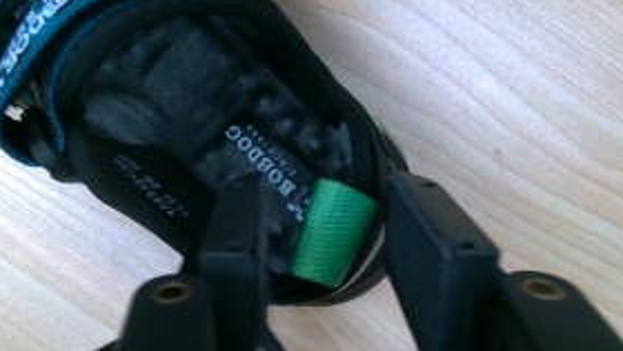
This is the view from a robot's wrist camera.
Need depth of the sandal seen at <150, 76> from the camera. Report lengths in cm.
I'd estimate 14.1 cm.
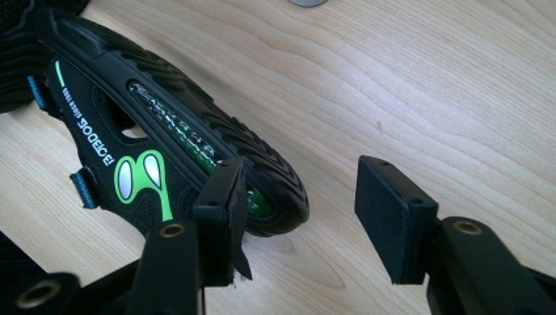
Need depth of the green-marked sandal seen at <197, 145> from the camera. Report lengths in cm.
I'd estimate 13.0 cm.
